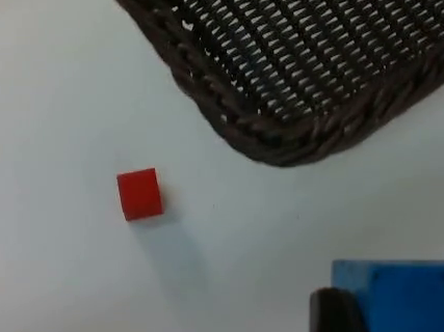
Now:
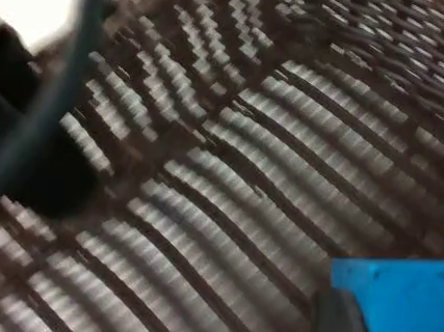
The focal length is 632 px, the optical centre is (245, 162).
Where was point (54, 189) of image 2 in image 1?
out of view
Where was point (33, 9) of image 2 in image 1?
out of view
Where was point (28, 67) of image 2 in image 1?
out of view
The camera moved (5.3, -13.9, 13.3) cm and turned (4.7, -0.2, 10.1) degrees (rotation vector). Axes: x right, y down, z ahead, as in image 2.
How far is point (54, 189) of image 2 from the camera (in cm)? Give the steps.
Match in image 1: out of view, so can't triangulate
Depth by eye ~ 22.2 cm
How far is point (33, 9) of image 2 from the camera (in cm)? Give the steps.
Match in image 1: out of view, so can't triangulate
Depth by eye ~ 57.0 cm
